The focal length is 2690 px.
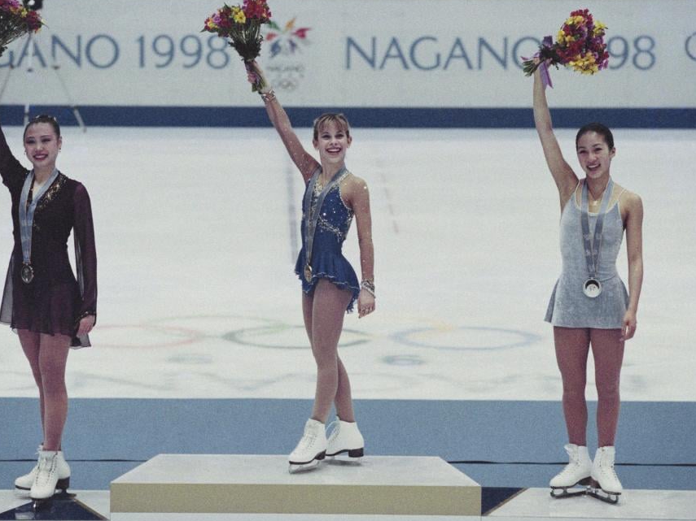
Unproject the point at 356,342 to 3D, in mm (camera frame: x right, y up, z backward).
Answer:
(41, -413, -13492)

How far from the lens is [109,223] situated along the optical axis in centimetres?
2091

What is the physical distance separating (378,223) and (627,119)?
15.0 meters

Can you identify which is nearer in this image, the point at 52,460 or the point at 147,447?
the point at 52,460

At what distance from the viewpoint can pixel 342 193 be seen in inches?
320

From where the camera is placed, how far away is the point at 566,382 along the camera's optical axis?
8082mm

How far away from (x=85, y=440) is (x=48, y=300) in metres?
2.07

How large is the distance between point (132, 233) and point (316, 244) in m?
12.0

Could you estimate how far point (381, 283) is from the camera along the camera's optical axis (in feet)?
54.7

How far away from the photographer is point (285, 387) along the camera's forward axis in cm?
1165

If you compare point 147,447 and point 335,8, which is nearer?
point 147,447

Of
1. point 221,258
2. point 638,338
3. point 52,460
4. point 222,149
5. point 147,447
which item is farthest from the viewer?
point 222,149

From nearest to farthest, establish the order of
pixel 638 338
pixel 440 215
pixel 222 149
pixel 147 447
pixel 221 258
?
pixel 147 447 < pixel 638 338 < pixel 221 258 < pixel 440 215 < pixel 222 149

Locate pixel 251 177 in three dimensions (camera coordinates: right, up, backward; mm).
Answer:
(-945, 810, -26182)

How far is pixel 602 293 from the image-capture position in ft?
25.8

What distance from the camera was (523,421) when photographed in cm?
1057

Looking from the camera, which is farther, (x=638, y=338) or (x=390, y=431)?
(x=638, y=338)

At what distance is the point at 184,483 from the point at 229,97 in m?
28.2

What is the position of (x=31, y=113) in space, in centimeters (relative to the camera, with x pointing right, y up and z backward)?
(-414, 192, -3504)

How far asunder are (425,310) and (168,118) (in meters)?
21.1

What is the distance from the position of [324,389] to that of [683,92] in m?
27.9

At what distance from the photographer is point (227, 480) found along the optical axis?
770 cm

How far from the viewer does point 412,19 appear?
115ft
